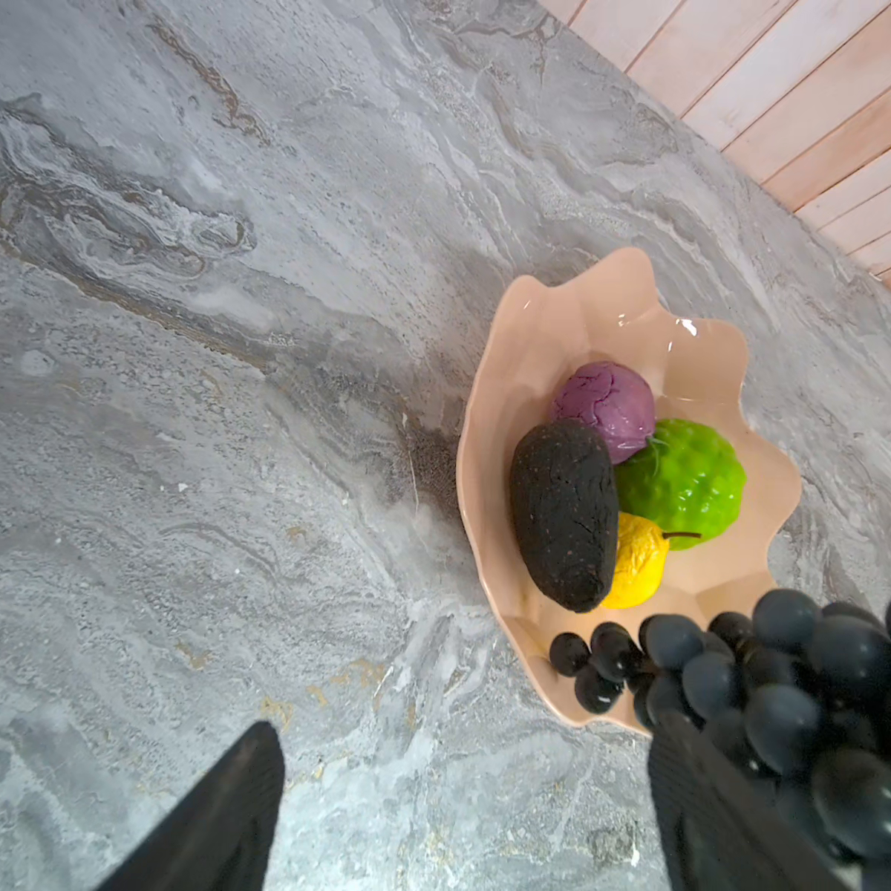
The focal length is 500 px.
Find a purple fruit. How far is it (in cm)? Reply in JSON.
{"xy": [604, 405], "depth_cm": 27.7}
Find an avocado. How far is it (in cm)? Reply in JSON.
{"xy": [566, 513], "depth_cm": 23.6}
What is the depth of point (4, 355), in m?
0.197
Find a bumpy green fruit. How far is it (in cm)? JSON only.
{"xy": [684, 481], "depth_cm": 27.2}
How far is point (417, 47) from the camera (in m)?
0.329
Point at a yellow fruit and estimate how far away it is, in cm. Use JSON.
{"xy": [638, 563], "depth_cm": 26.1}
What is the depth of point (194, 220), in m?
0.241
